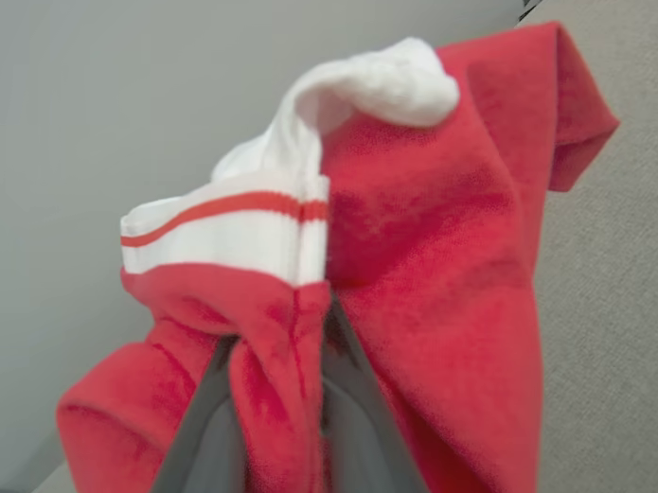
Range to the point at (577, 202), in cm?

36.3 cm

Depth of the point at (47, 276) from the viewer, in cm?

46.0 cm

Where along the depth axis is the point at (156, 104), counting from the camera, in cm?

45.1 cm

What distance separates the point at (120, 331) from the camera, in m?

0.568 m

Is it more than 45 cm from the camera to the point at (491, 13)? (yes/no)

Yes

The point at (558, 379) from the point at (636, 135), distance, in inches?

8.7 in

